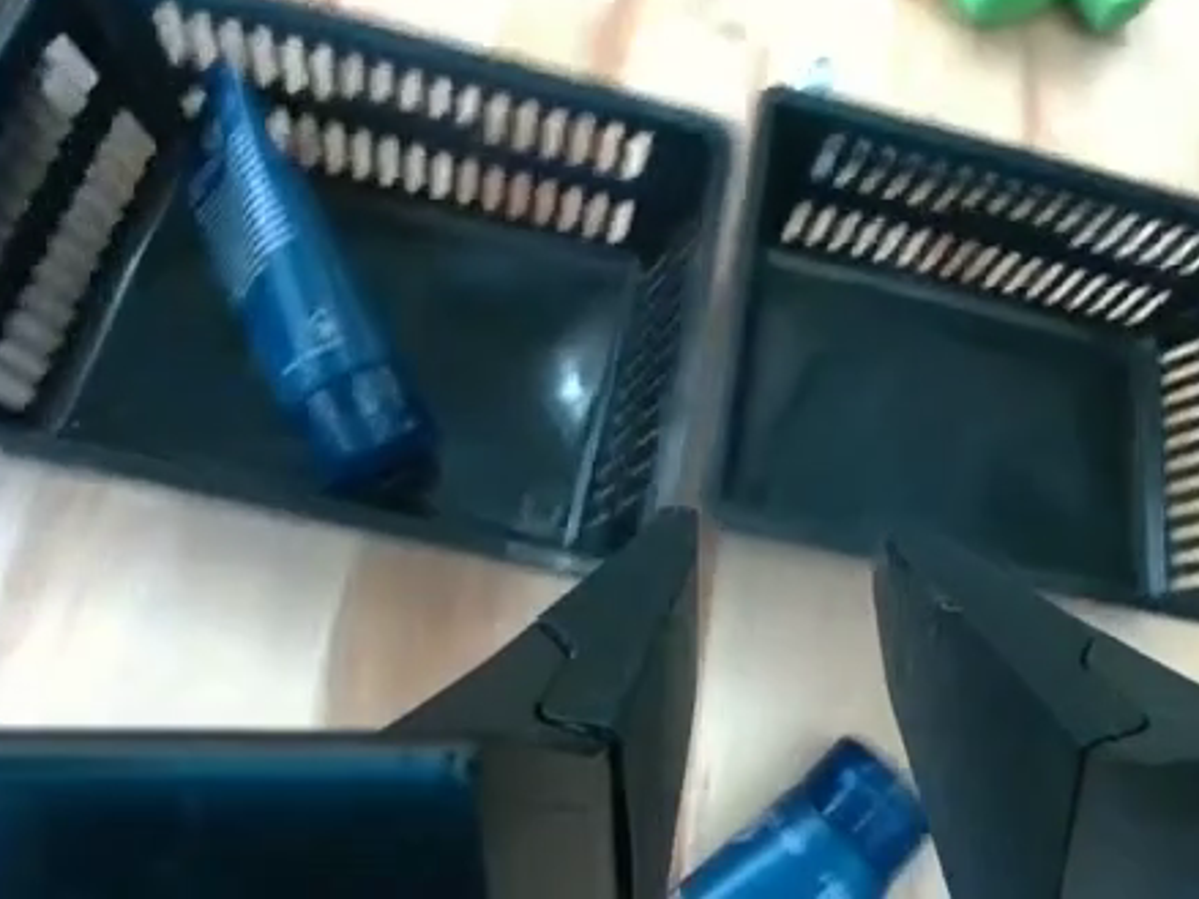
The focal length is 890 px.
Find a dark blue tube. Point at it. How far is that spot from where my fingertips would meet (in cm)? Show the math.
Where the fingertips would meet: at (789, 570), depth ~ 11.0 cm
Dark blue tube: at (299, 301), depth ~ 20.1 cm
Forward = object depth - fingertip depth = 20.1 - 11.0 = 9.1 cm
Right of the fingertips ~ -10.3 cm
Down from the fingertips ~ -4.5 cm
Total distance = sqrt(forward**2 + right**2 + down**2) = sqrt(9.1**2 + (-10.3)**2 + (-4.5)**2) = 14.5 cm
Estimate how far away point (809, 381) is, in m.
0.259
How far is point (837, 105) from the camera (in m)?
0.221
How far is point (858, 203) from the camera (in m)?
0.244
